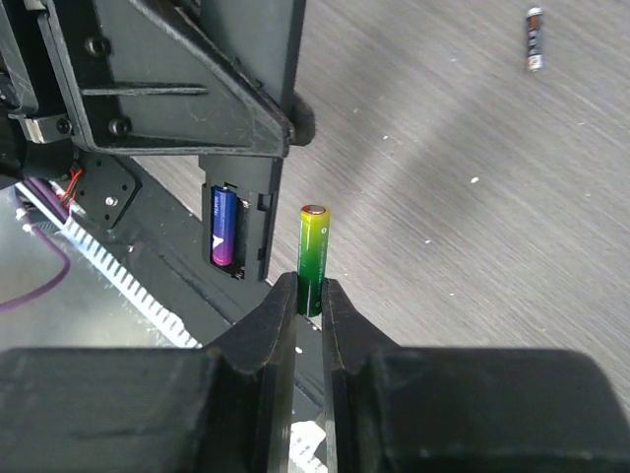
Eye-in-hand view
Length of the green battery at 313,216 (longest side)?
1: 4 centimetres 2: 2 centimetres
1
Depth-wise, the green battery at 313,216 or the purple-blue battery at 223,199: which comes first?
1: the purple-blue battery 2: the green battery
2
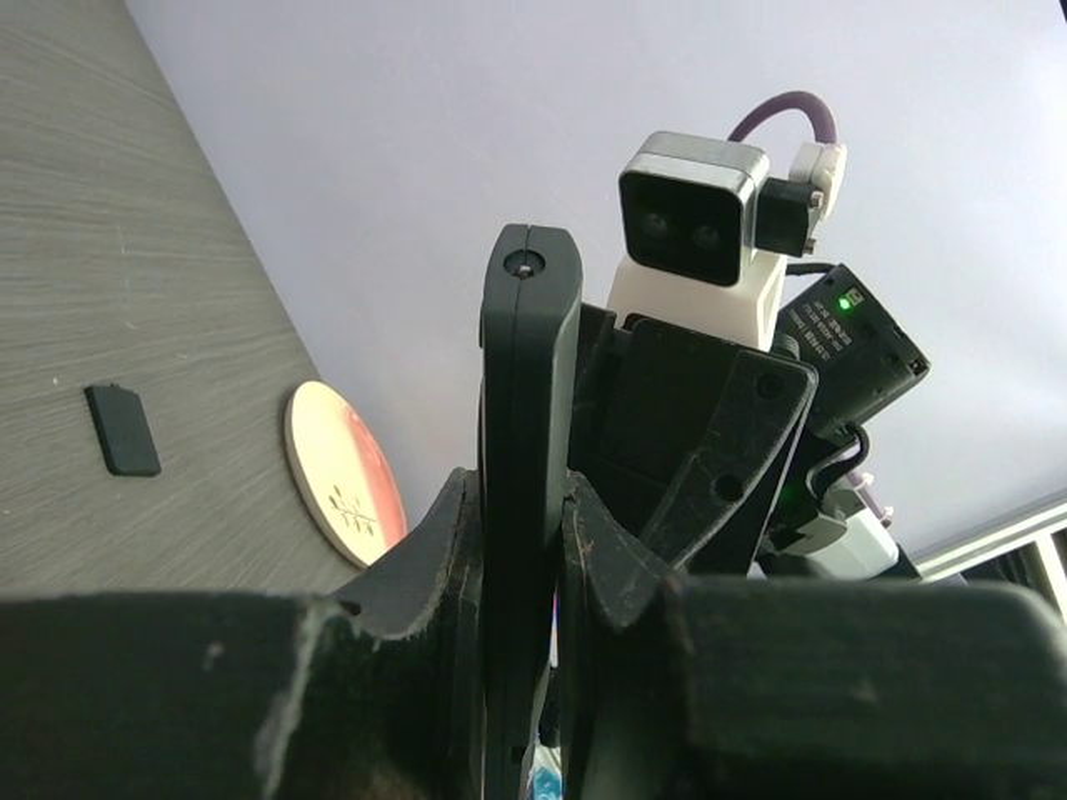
Length of the small black back cover (longest side)?
1: 3 centimetres 2: 12 centimetres 3: 6 centimetres
3
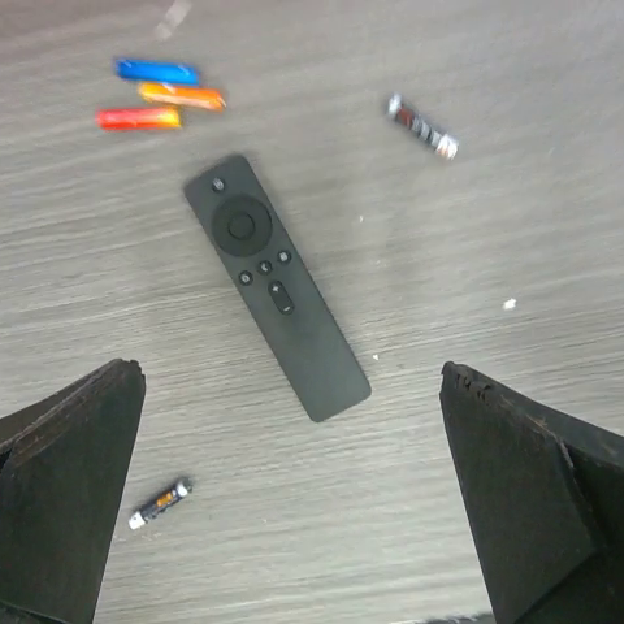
Length of the remote (longest side)?
1: 4 centimetres 2: 30 centimetres 3: 7 centimetres 4: 15 centimetres
4
